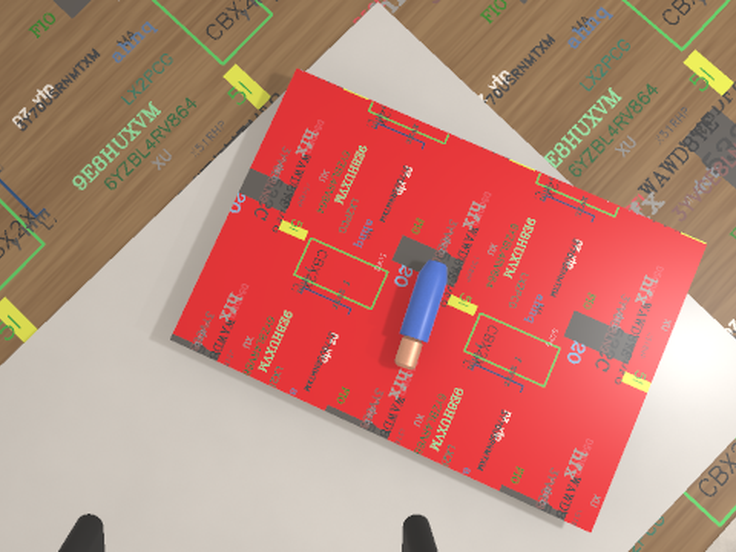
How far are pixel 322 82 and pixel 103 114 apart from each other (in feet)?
0.37

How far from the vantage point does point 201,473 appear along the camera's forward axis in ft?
0.98

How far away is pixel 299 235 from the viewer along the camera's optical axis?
299mm

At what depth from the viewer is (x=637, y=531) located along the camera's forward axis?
1.013ft

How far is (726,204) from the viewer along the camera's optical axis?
1.075 feet

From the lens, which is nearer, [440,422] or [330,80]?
[440,422]

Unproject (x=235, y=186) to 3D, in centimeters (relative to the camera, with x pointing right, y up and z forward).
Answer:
(-6.6, 4.5, 31.4)

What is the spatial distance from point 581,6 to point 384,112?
0.392 feet

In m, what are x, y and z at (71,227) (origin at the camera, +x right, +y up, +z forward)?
(-0.148, 0.024, 0.309)

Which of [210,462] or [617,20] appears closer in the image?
[210,462]

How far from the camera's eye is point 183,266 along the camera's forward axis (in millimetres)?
309

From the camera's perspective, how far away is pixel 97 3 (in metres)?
0.32

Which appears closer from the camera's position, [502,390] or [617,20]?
[502,390]

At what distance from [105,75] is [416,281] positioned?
18.9 centimetres

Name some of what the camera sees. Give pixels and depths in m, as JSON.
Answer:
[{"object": "book", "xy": [508, 318], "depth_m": 0.301}, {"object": "plug", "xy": [420, 313], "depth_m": 0.286}]

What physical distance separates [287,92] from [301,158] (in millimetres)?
33

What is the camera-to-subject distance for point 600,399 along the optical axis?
0.30m

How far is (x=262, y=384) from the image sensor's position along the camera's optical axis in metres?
0.30
